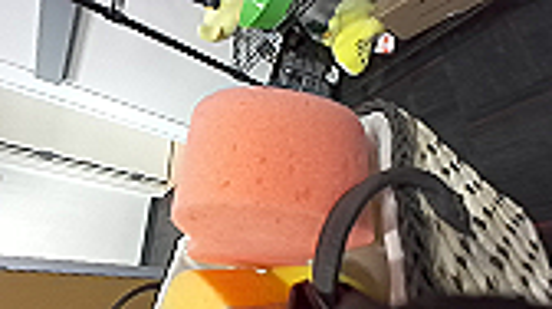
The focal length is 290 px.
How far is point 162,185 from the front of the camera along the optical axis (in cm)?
308.7

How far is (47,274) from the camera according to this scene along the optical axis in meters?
1.23

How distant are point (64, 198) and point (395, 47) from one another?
2855 millimetres

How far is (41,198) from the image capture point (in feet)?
8.05

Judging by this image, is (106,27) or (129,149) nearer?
(106,27)

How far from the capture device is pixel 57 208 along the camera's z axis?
2.50 metres

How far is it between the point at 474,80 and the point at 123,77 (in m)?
1.59

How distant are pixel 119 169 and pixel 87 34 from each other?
6.075 ft

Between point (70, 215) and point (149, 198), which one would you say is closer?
point (70, 215)

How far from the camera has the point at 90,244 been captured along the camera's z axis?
102.86 inches

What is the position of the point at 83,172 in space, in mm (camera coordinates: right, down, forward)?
(-1694, 143, 2626)

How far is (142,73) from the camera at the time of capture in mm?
1534

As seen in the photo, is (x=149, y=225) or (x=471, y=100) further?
(x=149, y=225)

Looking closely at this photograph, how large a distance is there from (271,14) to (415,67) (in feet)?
2.12

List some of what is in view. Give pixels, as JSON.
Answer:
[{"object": "close orange sponge", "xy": [271, 172]}]

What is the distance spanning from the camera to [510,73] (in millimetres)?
840

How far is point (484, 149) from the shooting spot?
0.84 meters

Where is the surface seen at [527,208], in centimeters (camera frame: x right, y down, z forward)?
(66.5, 13.3, 72.9)
